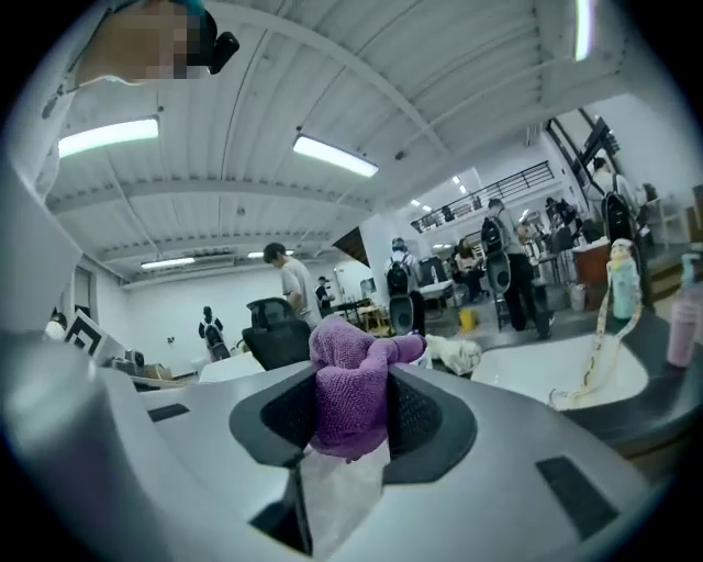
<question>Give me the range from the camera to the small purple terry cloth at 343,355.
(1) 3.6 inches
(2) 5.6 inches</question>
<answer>(1) 3.6 inches</answer>
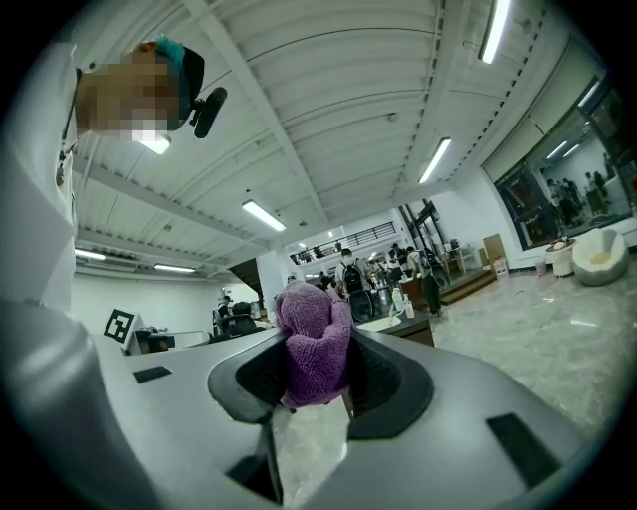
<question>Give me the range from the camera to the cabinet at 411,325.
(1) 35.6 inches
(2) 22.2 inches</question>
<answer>(1) 35.6 inches</answer>
